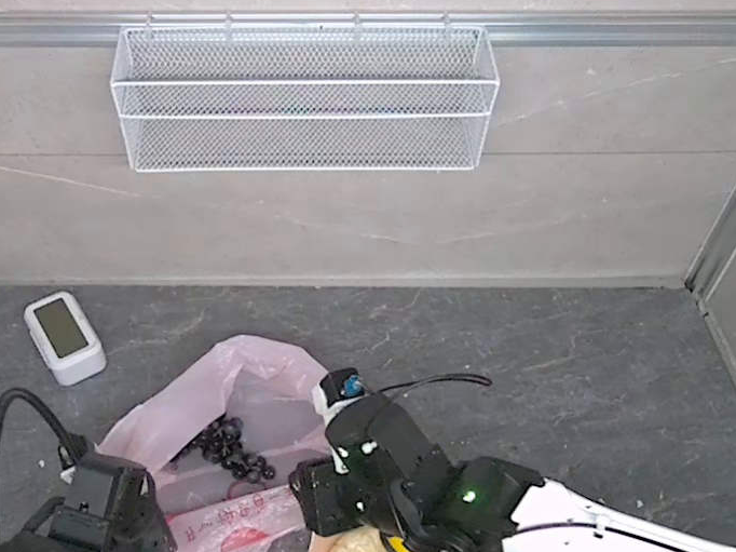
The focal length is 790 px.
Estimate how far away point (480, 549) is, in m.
0.572
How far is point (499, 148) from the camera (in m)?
1.076
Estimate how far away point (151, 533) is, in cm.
78.4
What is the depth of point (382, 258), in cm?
123.4
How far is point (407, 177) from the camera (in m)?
1.113
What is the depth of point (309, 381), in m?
0.979
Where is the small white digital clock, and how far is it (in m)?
(59, 328), 1.125 m
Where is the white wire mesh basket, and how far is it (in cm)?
(176, 109), 90.1 cm
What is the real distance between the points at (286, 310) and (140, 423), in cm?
33.8
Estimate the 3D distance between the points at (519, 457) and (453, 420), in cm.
9.9
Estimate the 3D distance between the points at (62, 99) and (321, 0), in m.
0.360
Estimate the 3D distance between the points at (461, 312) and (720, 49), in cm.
47.3
